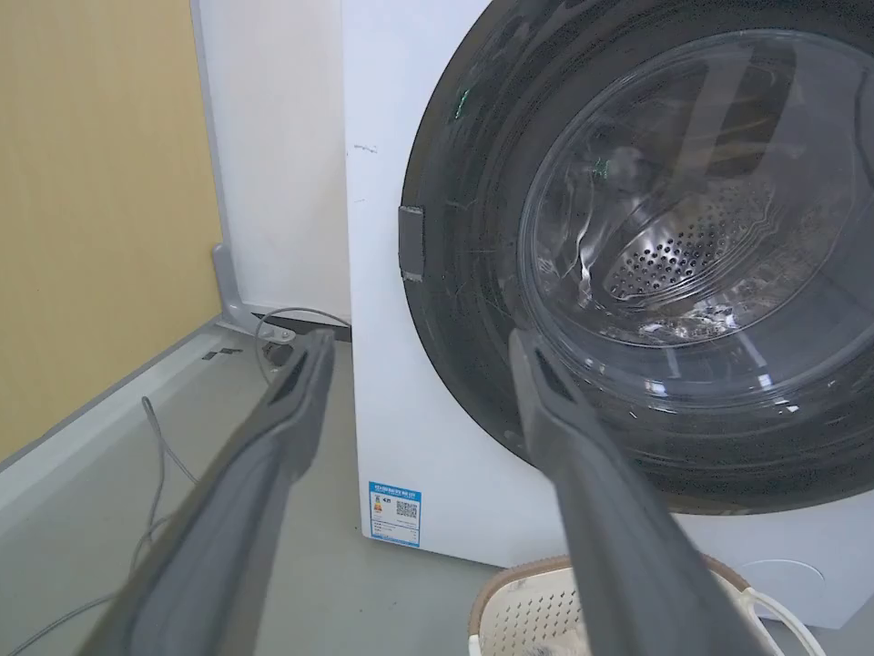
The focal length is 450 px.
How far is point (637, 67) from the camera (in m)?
0.309
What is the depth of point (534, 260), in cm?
40.6
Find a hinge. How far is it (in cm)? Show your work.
Position in the image: (411, 240)
Endpoints: (411, 205), (411, 281)
Apparent size = 281 - 205 = 76 px
Real size ≈ 6.3 cm
Distance = focal length × real size / apparent size = 450 × 6.3 / 76 = 37.3 cm
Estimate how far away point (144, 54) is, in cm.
75.7
